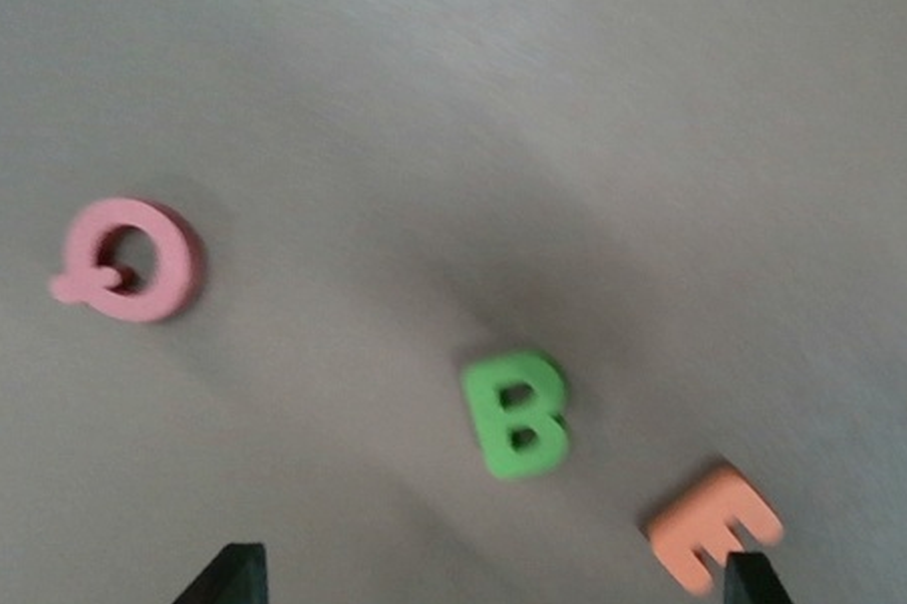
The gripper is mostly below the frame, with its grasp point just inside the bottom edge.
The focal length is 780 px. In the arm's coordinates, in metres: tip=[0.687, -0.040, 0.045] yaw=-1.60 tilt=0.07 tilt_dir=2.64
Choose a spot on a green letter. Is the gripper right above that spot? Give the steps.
Green letter: pixel (514, 394)
Spot straight below the gripper: (514, 495)
Offset right in the image ≈ 0.001 m
Offset up in the image ≈ 0.029 m
Image right, in the arm's axes = (cos(yaw), sin(yaw)) = (cos(-1.60), sin(-1.60)) = (-0.029, -1.000)
Image up, in the arm's axes = (-sin(yaw), cos(yaw)) = (1.000, -0.029)
Move = offset right * image right + offset up * image up = 0.001 * (-0.029, -1.000) + 0.029 * (1.000, -0.029) = (0.029, -0.002) m
Goal = tip + move = (0.687, -0.040) + (0.029, -0.002) = (0.716, -0.042) m
Length of the move = sqrt(0.029^2 + (-0.002)^2) = 0.029 m
Lined up (within 0.02 m)? 0.029 >= 0.02, so no
